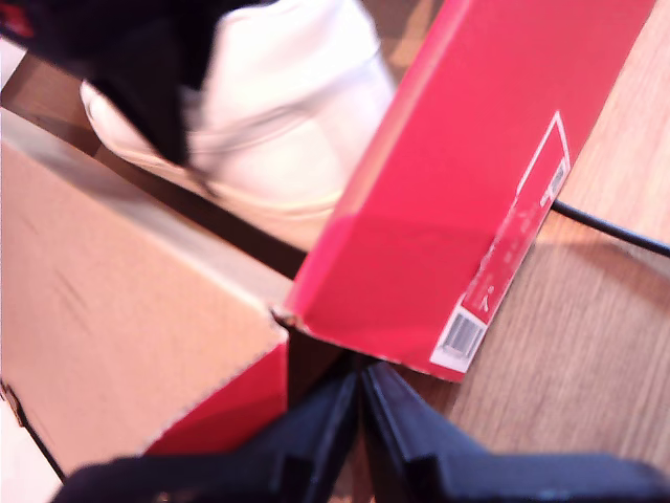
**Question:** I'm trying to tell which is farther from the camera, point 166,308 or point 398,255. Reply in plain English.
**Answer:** Point 166,308 is the more distant one.

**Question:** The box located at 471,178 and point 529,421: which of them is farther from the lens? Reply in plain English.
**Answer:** Point 529,421, by depth.

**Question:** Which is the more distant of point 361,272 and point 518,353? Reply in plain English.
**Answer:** Point 518,353 sits farther back.

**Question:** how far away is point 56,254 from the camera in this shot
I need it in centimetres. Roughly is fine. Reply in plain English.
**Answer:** It's roughly 17cm from the lens.

